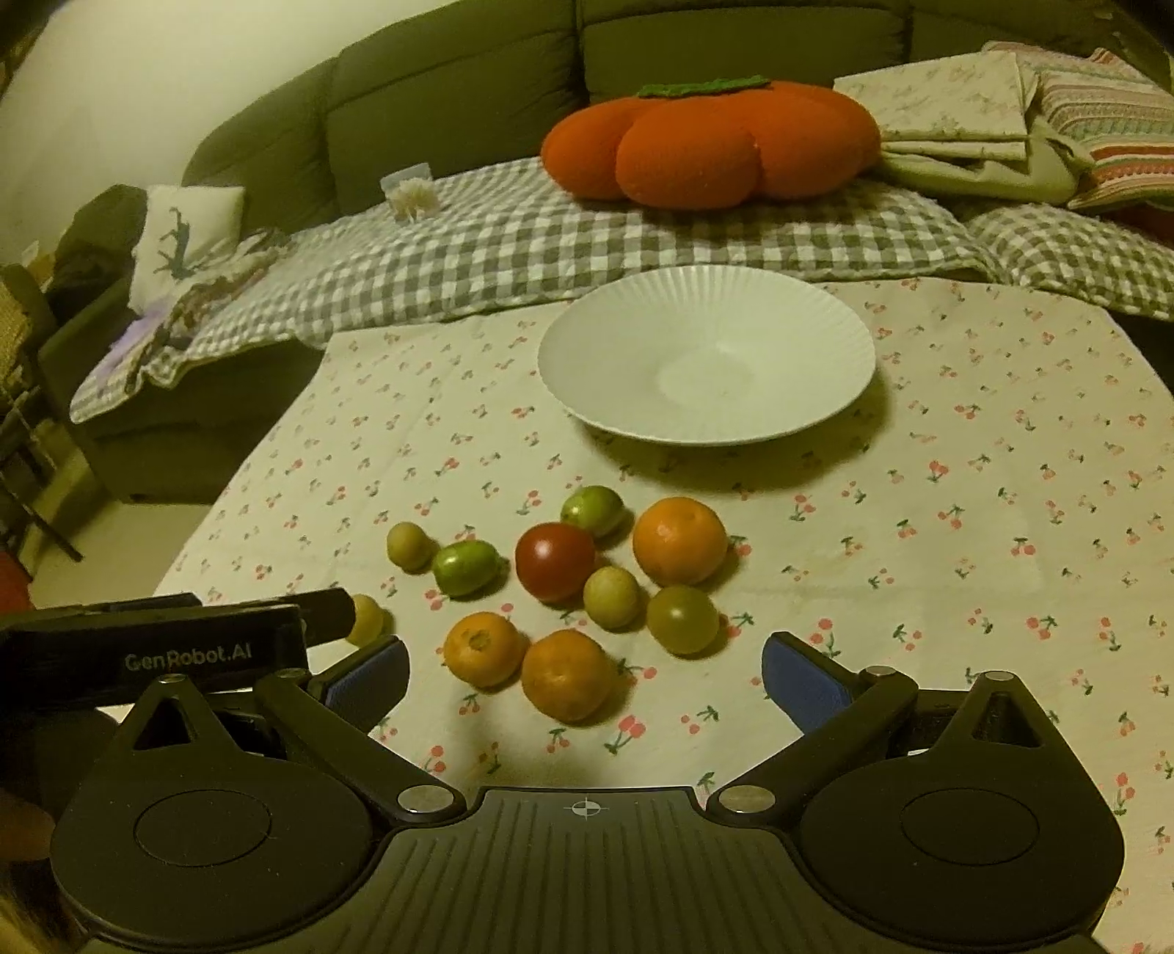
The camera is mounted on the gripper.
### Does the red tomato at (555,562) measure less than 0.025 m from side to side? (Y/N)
N.

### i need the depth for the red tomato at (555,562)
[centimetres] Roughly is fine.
24

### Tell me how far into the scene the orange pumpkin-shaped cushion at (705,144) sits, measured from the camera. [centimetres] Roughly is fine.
38

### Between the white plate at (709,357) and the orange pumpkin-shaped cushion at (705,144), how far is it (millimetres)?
203

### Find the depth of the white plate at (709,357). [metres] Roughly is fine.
0.36

